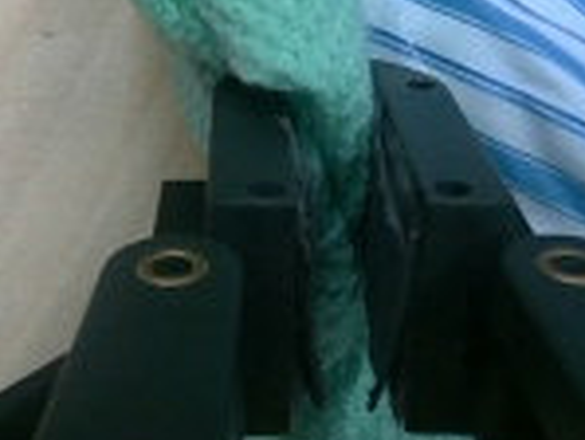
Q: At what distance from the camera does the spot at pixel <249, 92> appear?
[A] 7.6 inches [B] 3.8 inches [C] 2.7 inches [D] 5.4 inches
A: B
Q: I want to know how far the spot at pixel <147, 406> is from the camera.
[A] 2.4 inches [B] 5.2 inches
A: A
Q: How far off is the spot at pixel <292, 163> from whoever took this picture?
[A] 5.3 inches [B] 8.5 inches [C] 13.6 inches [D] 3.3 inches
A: D
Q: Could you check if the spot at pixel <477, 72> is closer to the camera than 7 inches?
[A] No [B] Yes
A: B
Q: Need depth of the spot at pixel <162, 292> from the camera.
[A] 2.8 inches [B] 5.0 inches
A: A
